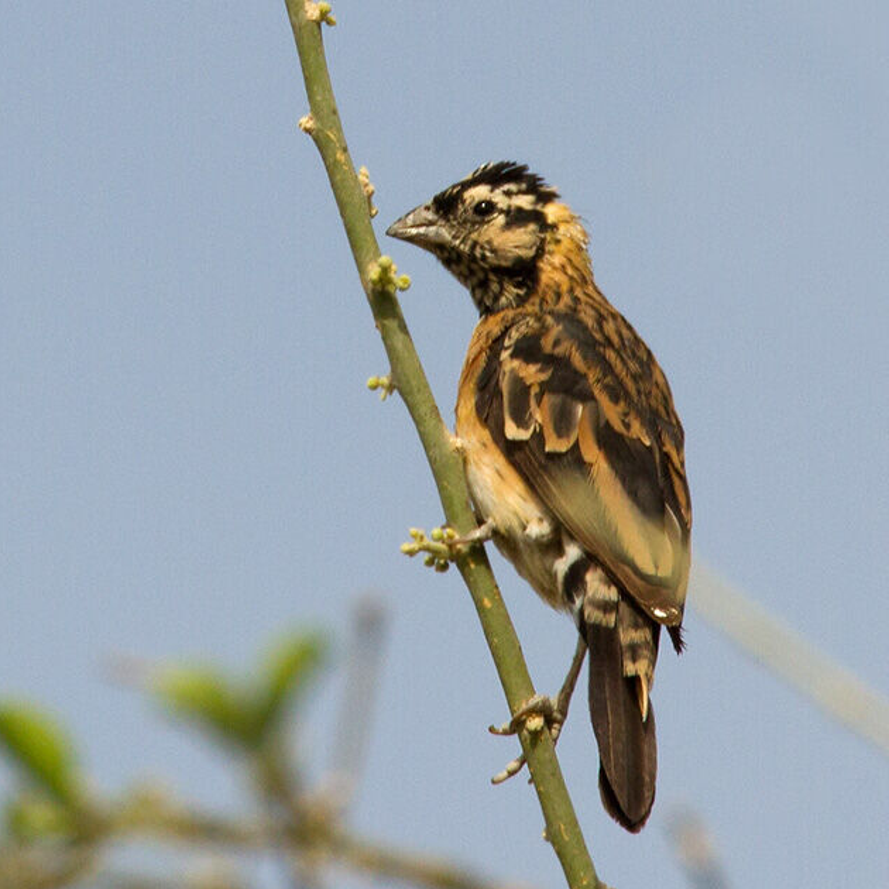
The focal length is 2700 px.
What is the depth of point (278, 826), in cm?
22.4
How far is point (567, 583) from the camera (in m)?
0.470
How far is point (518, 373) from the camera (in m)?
0.499
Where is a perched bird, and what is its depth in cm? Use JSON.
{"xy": [569, 450], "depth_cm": 48.3}
